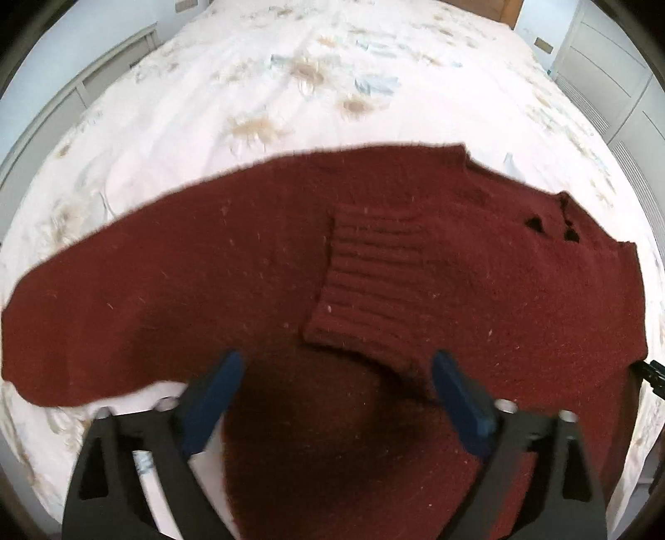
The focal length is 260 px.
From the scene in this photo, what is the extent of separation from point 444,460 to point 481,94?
417 mm

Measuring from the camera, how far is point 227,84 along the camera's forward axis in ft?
0.724

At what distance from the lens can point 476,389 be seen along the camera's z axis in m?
0.071

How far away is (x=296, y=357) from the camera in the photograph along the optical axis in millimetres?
117

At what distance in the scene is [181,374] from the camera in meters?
0.111

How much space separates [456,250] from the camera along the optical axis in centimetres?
13.4

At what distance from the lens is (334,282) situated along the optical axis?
129mm

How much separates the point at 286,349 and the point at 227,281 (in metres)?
0.047

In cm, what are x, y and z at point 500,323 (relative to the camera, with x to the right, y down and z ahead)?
(9.7, 2.6, 12.5)

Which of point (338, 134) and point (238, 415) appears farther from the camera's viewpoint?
point (338, 134)

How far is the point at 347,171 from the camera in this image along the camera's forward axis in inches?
6.07

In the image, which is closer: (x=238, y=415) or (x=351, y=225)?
(x=238, y=415)

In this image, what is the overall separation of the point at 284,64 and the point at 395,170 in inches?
9.97

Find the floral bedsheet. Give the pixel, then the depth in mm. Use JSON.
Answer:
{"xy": [316, 83], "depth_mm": 219}

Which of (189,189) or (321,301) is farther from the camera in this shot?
(189,189)

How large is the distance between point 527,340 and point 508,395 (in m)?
0.037

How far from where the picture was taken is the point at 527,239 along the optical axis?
0.147m

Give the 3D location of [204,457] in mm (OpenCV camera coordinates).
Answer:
(-72, 97, 101)

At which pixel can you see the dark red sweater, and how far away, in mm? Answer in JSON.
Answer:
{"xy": [258, 266], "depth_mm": 131}
